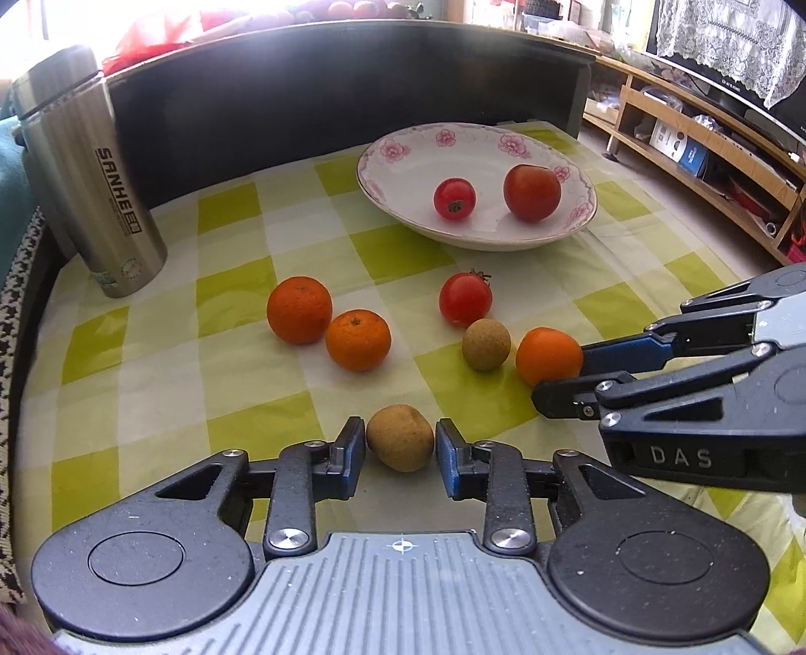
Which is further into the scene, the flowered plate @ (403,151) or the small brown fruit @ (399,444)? the flowered plate
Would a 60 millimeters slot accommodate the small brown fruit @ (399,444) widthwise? yes
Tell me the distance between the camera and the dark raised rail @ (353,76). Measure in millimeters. 274 millimeters
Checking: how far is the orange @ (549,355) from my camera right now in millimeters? 166 millimeters
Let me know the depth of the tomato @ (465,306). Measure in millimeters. 195 millimeters
